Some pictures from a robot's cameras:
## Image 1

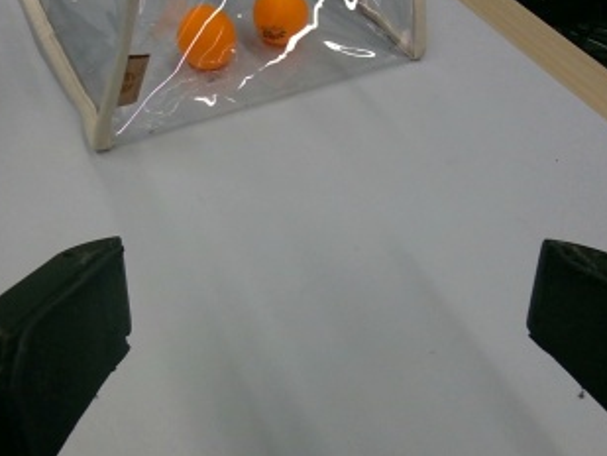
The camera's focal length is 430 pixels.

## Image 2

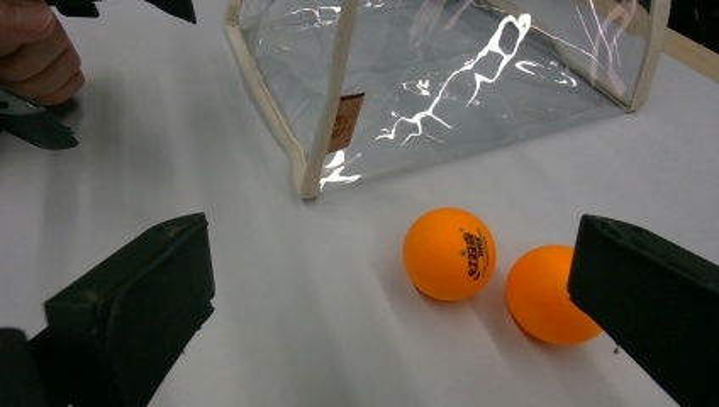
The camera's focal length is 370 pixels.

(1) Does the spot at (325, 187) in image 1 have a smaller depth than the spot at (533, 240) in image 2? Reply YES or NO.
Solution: NO.
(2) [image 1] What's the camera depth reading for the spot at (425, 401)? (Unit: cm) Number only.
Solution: 19.8
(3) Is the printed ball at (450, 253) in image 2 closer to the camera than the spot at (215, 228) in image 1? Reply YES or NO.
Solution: YES.
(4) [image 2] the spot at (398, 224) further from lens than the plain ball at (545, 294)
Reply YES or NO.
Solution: YES.
